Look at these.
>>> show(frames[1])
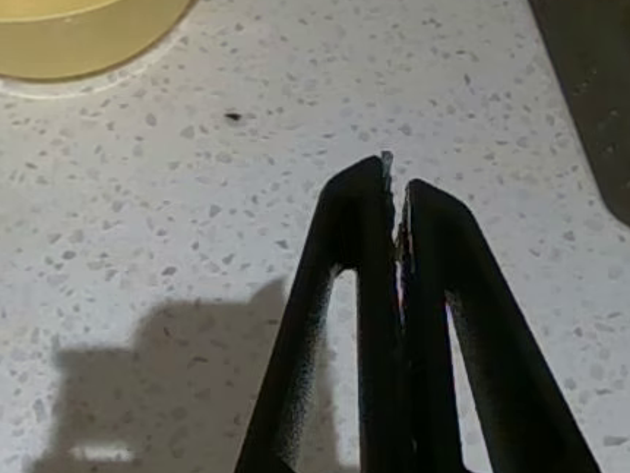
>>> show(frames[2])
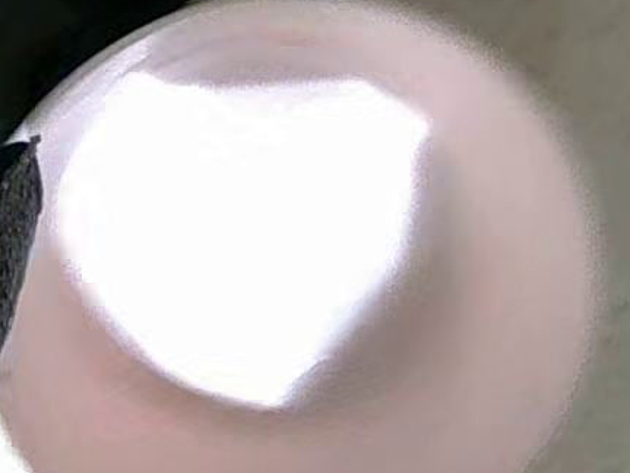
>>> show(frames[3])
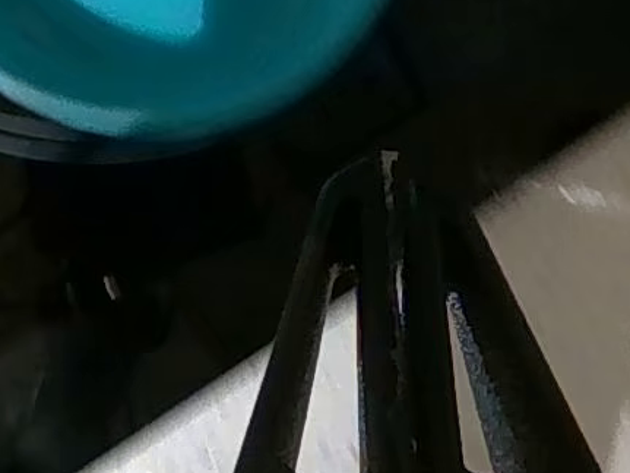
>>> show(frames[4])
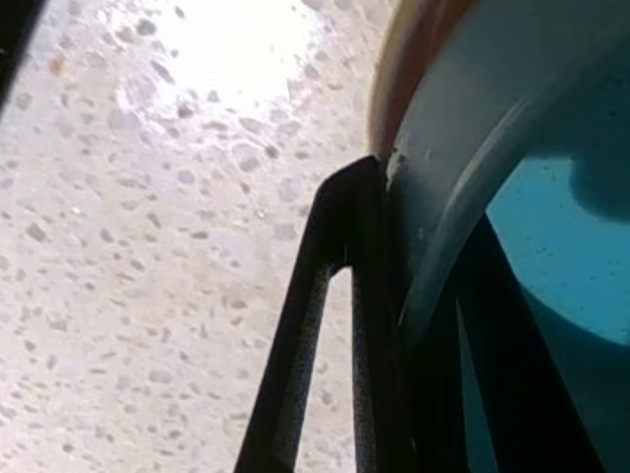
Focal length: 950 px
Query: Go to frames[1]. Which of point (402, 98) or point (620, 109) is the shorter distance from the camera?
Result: point (402, 98)
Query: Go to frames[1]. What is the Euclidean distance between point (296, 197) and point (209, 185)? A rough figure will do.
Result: 3 centimeters
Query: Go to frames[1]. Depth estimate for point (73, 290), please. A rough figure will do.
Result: 28 centimeters
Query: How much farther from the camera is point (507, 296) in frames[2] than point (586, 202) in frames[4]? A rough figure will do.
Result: 5 centimeters
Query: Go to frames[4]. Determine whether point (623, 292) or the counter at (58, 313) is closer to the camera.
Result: point (623, 292)
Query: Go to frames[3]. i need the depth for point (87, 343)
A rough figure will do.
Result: 26 centimeters
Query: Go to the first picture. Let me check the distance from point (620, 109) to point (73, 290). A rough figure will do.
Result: 43 centimeters
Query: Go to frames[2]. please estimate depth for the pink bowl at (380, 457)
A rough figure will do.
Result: 22 centimeters
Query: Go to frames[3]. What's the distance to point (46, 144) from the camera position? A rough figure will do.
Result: 25 centimeters
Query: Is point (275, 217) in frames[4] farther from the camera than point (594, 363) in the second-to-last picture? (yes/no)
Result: no
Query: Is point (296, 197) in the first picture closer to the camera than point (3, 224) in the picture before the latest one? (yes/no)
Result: no
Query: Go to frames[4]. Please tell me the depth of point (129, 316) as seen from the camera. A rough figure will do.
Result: 23 centimeters
